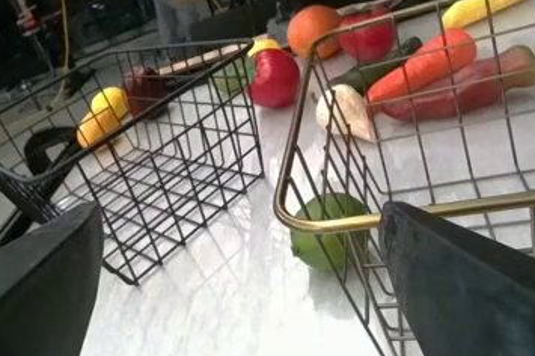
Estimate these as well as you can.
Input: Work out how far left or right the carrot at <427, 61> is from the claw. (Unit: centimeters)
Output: right: 21.0
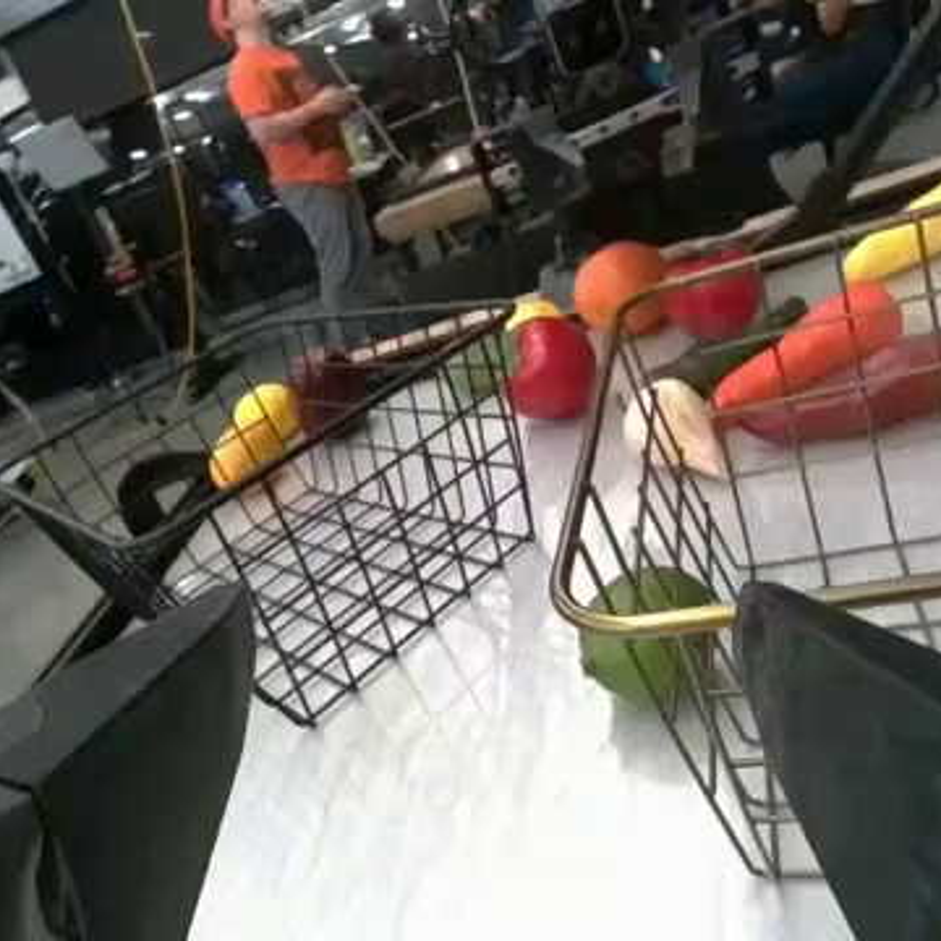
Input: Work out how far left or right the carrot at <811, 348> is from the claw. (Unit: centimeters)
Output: right: 21.1
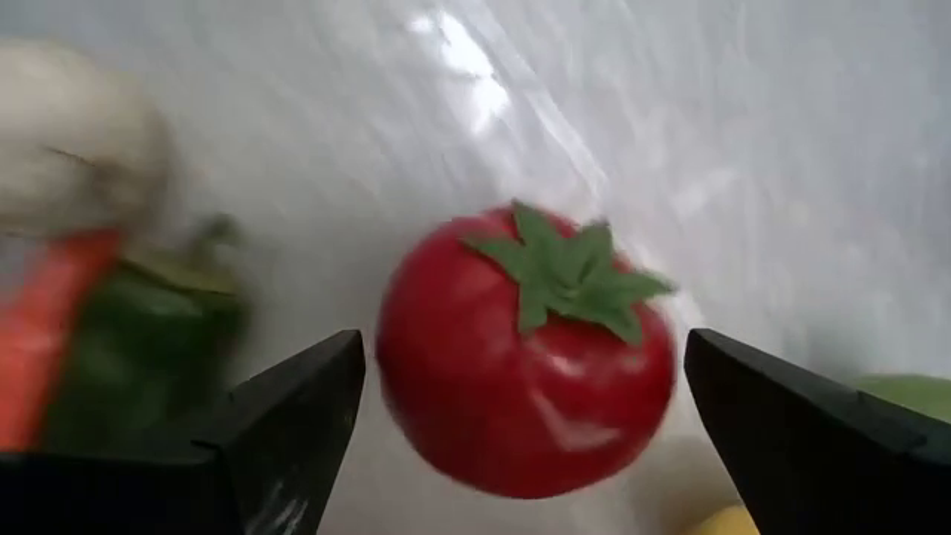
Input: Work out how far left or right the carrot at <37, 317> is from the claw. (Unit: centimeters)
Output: left: 12.7
